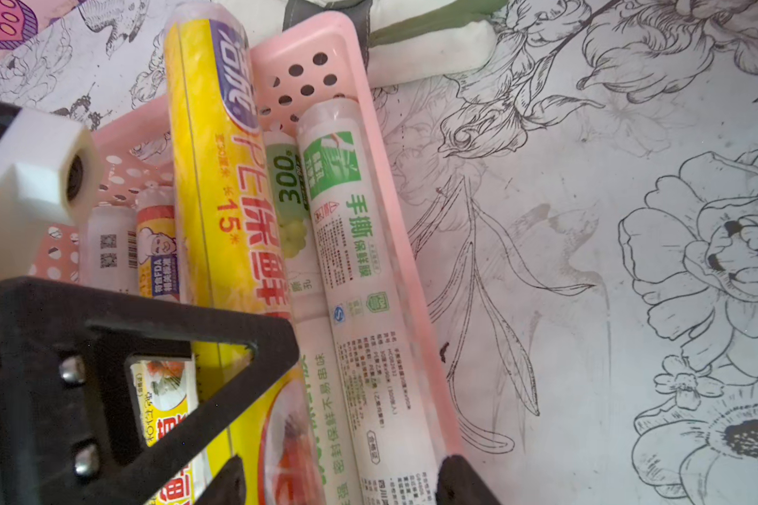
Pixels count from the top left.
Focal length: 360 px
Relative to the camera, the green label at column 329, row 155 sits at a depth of 8 in.
